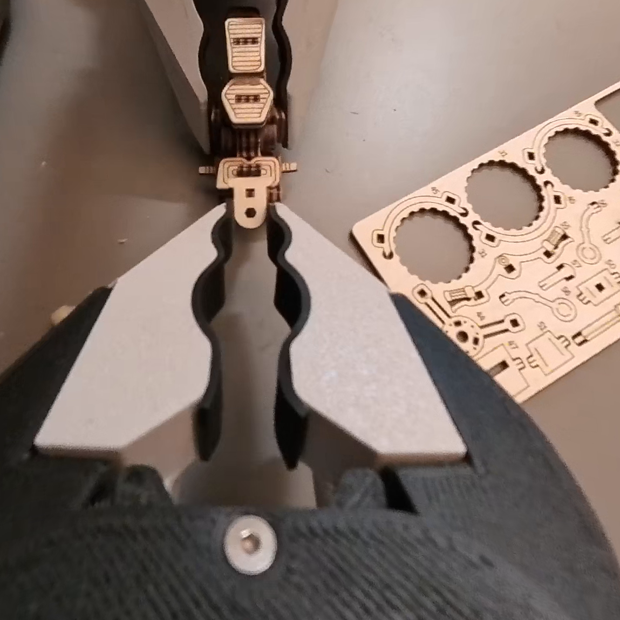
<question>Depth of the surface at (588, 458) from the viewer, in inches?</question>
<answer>7.3 in</answer>
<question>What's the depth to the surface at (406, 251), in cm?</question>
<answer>19.1 cm</answer>
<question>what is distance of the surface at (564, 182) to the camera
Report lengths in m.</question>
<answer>0.206 m</answer>
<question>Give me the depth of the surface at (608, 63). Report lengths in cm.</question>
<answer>22.2 cm</answer>
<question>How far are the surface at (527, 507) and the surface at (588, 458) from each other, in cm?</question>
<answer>14.0 cm</answer>
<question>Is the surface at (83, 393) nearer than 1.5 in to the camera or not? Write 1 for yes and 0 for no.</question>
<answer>0</answer>
